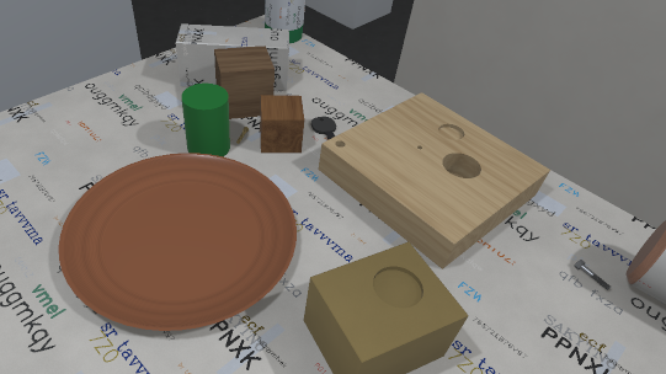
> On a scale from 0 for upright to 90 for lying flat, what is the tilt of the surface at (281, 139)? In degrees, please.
around 0 deg
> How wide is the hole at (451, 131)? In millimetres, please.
around 21 millimeters
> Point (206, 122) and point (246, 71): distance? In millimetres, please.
around 67 millimeters
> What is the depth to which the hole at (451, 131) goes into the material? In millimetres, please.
around 3 millimeters
